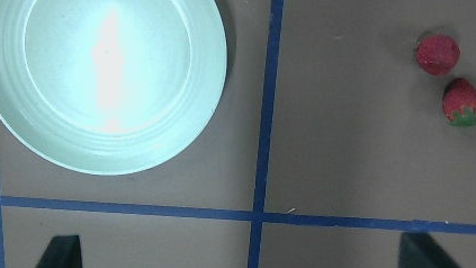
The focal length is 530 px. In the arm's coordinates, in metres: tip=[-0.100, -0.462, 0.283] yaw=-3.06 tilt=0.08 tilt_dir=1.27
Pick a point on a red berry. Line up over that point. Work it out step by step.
Red berry: at (438, 51)
Spot straight below the gripper: (233, 67)
Gap right in the image ≈ 0.156 m
Gap up in the image ≈ 0.014 m
Image right, in the arm's axes = (cos(yaw), sin(yaw)) = (cos(-3.06), sin(-3.06)) = (-0.997, -0.082)
Image up, in the arm's axes = (-sin(yaw), cos(yaw)) = (0.082, -0.997)
Move = gap right · image right + gap up · image up = 0.156 · (-0.997, -0.082) + 0.014 · (0.082, -0.997) = (-0.154, -0.027) m
Goal = tip + move = (-0.100, -0.462) + (-0.154, -0.027) = (-0.254, -0.489) m
Length of the move = √((-0.154)² + (-0.027)²) = 0.156 m
Lined up already (within 0.02 m)? 0.156 ≥ 0.02, so no
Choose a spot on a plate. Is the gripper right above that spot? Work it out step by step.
Plate: at (100, 50)
Spot straight below the gripper: (233, 67)
Gap right in the image ≈ -0.108 m
Gap up in the image ≈ 0.017 m
Image right, in the arm's axes = (cos(yaw), sin(yaw)) = (cos(-3.06), sin(-3.06)) = (-0.997, -0.082)
Image up, in the arm's axes = (-sin(yaw), cos(yaw)) = (0.082, -0.997)
Move = gap right · image right + gap up · image up = -0.108 · (-0.997, -0.082) + 0.017 · (0.082, -0.997) = (0.109, -0.008) m
Goal = tip + move = (-0.100, -0.462) + (0.109, -0.008) = (0.009, -0.470) m
Length of the move = √(0.109² + (-0.008)²) = 0.109 m
Lined up (within 0.02 m)? 0.109 ≥ 0.02, so no
